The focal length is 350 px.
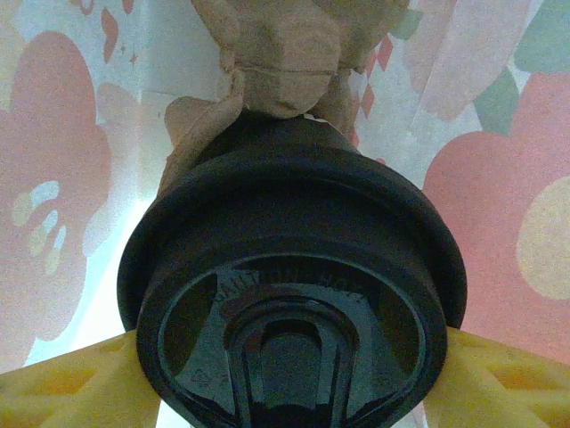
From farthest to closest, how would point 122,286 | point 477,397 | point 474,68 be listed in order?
1. point 474,68
2. point 122,286
3. point 477,397

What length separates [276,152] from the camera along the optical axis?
0.248 ft

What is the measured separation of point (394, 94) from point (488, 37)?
0.168 feet

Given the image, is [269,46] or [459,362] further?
[269,46]

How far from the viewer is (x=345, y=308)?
0.073 metres

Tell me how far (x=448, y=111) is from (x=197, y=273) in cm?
17.8

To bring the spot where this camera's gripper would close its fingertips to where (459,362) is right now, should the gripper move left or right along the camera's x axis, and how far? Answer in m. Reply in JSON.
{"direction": "right", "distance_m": 0.035}

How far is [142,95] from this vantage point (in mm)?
174

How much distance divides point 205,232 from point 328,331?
3.4 centimetres

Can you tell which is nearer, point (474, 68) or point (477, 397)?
point (477, 397)

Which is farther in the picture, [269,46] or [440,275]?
[269,46]

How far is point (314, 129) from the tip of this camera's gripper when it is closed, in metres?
0.066

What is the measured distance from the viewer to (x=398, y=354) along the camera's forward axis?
3.05 inches

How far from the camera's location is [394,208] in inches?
3.13

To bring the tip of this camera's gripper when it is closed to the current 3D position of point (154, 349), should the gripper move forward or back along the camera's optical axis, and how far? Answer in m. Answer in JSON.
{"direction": "back", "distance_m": 0.017}

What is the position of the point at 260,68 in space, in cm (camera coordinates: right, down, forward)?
(-0.8, -4.8, 11.4)

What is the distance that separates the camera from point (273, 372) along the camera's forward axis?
0.081 m

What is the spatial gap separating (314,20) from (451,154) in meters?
0.133

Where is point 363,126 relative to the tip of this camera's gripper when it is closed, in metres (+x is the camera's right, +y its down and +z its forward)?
(0.042, -0.084, 0.099)

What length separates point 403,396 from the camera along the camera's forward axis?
0.270 ft

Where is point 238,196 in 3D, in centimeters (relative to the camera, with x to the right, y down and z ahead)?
(-1.1, -0.4, 7.7)

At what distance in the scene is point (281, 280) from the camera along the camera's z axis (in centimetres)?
7.0

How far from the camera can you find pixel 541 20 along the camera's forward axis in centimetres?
17.0

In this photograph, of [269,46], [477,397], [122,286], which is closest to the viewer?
[477,397]

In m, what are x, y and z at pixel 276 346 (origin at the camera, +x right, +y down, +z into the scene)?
(-0.002, 0.029, 0.077)

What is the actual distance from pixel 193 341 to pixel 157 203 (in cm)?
3.2
